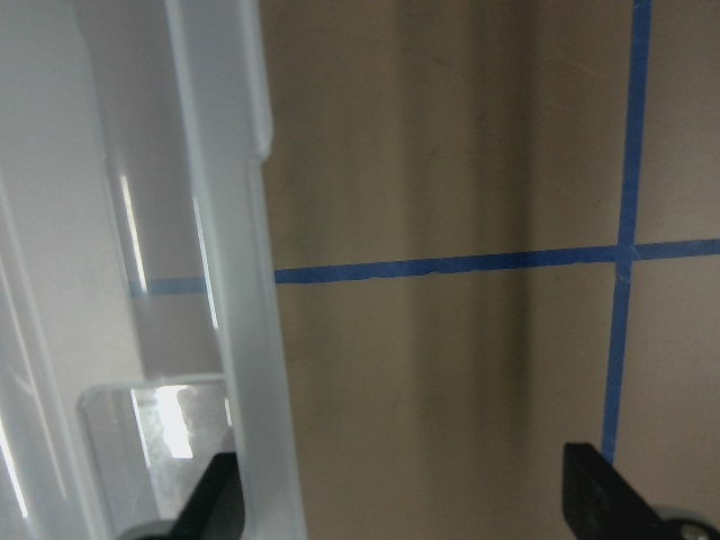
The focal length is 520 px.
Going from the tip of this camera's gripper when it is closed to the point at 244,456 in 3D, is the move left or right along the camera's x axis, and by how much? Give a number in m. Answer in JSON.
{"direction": "left", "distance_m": 0.048}

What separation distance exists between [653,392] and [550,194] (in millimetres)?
153

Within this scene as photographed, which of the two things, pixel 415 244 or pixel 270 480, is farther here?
pixel 415 244

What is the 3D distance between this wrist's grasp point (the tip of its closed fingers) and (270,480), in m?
0.041

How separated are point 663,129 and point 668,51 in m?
0.041

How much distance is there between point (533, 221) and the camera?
1.006ft

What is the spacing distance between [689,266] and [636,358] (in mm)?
66

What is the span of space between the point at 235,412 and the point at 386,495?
0.234m

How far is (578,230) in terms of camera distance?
309 mm

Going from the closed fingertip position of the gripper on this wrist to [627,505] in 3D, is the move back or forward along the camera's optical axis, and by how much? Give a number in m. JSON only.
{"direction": "back", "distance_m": 0.048}

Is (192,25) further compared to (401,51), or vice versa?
(401,51)

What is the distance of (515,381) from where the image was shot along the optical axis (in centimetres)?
33.7

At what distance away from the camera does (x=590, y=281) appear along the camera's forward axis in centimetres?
31.8

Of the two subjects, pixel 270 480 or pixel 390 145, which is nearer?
pixel 270 480

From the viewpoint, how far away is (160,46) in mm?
273

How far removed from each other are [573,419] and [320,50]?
278 mm

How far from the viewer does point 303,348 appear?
326mm

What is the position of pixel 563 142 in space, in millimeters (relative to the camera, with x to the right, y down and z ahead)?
(113, -72, 294)

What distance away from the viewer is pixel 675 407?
0.345 m

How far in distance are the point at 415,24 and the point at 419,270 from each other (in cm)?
13.5

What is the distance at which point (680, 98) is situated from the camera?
0.288 meters

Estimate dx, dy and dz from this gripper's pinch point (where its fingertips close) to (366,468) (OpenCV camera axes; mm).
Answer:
(-9, 76, 193)

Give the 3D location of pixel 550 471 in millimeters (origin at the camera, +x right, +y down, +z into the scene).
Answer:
(129, 138, 358)

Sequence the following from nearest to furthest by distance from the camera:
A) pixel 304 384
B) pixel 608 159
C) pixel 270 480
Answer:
pixel 270 480 → pixel 608 159 → pixel 304 384

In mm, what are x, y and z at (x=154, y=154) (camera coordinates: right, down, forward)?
(-114, -64, 288)

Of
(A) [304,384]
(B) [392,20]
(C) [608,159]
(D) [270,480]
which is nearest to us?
(D) [270,480]

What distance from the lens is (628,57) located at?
282 mm
